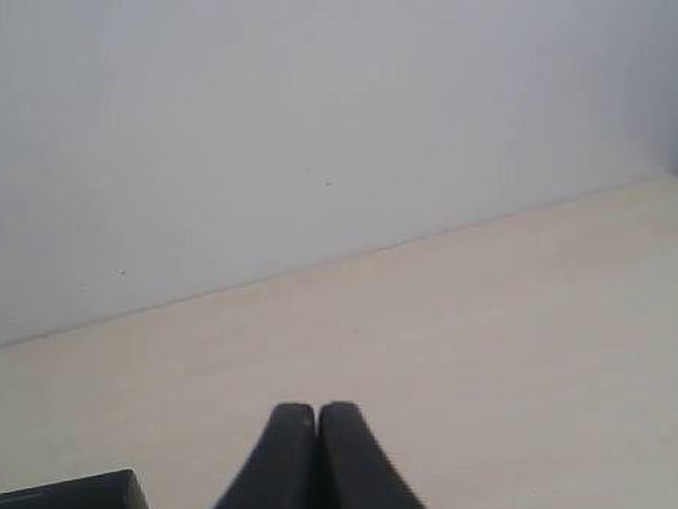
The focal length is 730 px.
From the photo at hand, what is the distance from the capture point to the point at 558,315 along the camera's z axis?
1.813 feet

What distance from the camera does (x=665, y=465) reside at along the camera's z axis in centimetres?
40.4

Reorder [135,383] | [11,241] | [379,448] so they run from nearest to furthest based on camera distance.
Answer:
1. [379,448]
2. [135,383]
3. [11,241]

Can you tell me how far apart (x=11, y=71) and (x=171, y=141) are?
135 mm

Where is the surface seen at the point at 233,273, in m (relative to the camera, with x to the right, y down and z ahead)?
(-0.100, 0.018, 0.687)

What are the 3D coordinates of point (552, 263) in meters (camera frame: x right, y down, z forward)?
(0.180, 0.007, 0.626)

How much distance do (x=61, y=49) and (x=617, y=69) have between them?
0.49 metres

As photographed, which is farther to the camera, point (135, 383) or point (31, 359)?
point (31, 359)

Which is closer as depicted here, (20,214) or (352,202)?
(20,214)

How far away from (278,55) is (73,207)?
0.22 metres

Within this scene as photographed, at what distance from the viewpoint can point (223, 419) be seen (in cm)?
51.0

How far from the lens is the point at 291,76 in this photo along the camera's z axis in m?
0.62

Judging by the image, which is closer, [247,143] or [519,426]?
[519,426]

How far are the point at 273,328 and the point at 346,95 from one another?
21.3 centimetres

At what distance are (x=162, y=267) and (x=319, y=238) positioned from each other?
0.15 m

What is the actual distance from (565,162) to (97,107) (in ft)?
1.43

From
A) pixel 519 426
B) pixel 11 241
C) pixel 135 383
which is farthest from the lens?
pixel 11 241

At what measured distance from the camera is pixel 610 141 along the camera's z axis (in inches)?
28.25

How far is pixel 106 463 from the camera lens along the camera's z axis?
488 millimetres

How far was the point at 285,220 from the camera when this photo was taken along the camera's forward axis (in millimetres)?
677

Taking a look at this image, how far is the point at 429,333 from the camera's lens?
56.2cm

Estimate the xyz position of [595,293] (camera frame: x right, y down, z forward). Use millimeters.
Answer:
(197, 30, 573)

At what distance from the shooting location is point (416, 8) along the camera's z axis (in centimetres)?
62.4
